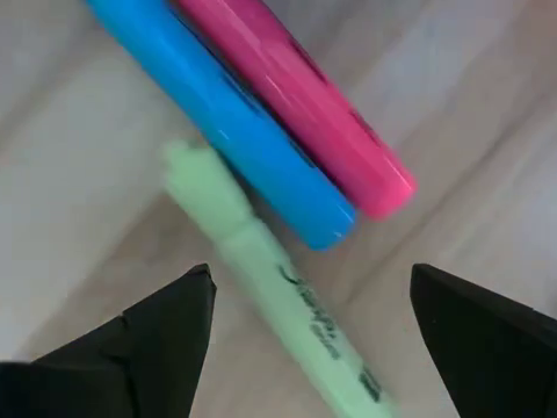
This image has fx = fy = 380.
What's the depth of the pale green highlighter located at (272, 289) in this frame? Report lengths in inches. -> 4.4 in from the camera.
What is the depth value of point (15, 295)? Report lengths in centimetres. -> Somewhere near 12.1 cm.
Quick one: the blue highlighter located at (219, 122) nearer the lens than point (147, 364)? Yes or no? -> no
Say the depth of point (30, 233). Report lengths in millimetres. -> Estimated at 118 mm.
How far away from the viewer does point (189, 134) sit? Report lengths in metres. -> It's roughly 0.118 m from the lens.
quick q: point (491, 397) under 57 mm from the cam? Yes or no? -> no
